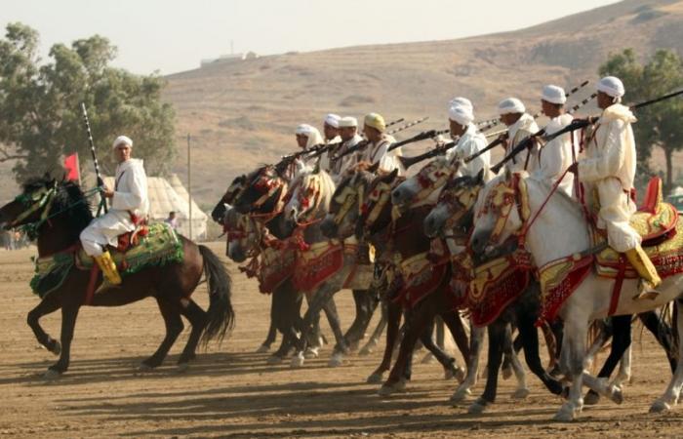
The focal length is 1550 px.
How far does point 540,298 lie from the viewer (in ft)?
44.2

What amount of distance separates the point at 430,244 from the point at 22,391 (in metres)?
4.71

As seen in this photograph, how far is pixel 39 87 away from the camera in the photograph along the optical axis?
241 ft

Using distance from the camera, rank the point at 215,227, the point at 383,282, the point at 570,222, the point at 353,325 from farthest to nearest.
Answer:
the point at 215,227 → the point at 353,325 → the point at 383,282 → the point at 570,222

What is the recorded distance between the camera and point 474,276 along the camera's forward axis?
1380 cm

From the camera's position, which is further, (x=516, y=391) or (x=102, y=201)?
(x=102, y=201)

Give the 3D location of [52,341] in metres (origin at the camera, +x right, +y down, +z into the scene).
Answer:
(-3.41, 1.44, 18.19)

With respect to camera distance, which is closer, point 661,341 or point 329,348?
point 661,341

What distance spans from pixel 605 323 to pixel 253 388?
3.69 metres

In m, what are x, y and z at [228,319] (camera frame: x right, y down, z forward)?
(-1.35, 1.20, 18.50)

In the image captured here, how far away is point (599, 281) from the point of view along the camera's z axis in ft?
41.6

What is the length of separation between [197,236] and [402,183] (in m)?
53.1

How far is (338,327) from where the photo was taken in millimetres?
18422

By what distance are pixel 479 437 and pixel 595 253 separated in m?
1.86

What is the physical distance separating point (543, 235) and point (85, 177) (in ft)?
200

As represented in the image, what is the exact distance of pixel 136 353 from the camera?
65.8 ft

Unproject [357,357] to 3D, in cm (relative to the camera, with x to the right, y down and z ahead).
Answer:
(20, 168, 1878)

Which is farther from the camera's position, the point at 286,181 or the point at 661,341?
the point at 286,181

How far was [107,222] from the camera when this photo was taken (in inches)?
685

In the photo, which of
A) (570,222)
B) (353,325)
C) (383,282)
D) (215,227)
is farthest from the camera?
(215,227)

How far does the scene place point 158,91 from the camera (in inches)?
2926

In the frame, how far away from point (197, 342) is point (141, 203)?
1879mm

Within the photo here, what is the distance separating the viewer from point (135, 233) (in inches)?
696
